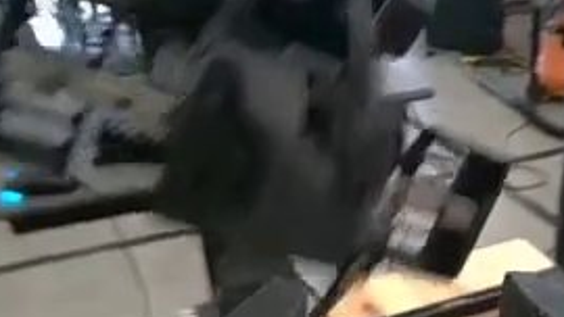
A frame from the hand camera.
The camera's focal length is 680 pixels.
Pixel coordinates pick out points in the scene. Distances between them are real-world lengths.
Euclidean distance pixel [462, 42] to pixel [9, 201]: 4.375m
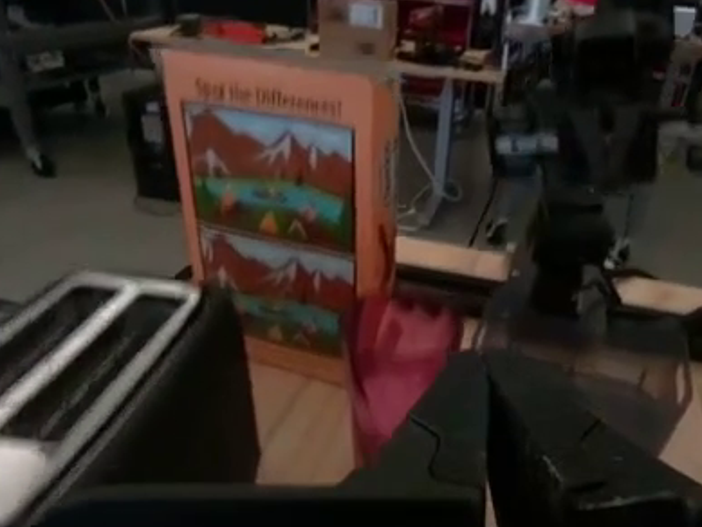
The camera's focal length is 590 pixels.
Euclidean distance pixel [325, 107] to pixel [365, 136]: 0.039m
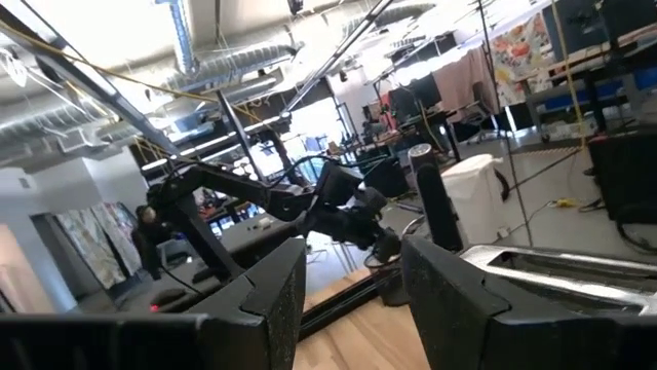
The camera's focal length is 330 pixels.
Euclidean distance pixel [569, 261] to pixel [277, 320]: 0.348m
